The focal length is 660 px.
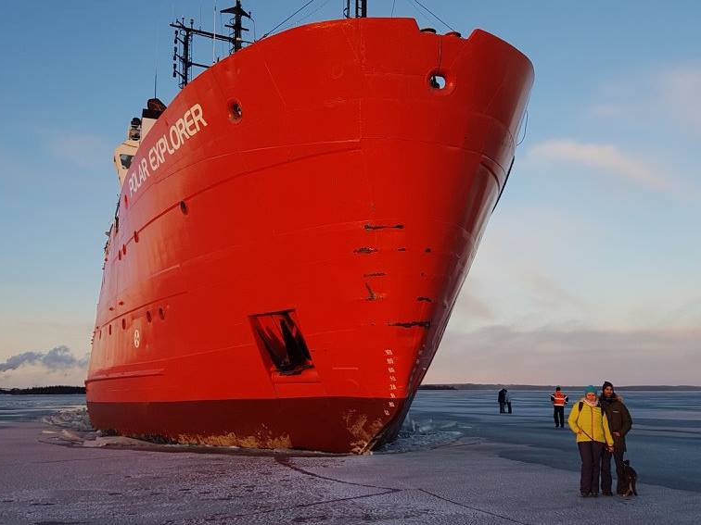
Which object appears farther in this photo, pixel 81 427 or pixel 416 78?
pixel 81 427

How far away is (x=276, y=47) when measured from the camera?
26.3ft

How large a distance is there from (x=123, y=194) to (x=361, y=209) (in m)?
7.26

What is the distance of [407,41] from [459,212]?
6.94ft

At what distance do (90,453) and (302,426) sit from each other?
420 cm

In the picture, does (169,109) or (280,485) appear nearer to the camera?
(280,485)

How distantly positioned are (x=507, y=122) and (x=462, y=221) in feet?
5.22

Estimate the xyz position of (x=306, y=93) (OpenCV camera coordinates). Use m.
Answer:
(-0.53, -2.02, 7.88)

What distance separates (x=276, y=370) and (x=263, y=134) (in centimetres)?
298

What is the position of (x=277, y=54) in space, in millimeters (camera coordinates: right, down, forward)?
(-886, -2541, 8027)

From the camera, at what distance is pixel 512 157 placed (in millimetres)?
9771

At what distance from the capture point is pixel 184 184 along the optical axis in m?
9.42

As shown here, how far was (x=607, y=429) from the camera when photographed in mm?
6380

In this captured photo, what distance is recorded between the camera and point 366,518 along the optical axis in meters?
5.02

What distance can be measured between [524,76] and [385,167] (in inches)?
105

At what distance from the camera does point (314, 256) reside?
26.1ft

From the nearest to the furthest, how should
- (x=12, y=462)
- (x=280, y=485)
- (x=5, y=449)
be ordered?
(x=280, y=485)
(x=12, y=462)
(x=5, y=449)

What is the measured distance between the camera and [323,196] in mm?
7833

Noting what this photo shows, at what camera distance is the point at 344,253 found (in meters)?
7.78

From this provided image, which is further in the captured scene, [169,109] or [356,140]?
[169,109]

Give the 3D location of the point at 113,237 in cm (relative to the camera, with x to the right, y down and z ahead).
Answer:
(-543, -58, 1514)

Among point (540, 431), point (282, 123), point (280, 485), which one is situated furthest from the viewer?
point (540, 431)

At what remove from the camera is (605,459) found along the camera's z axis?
20.9 feet
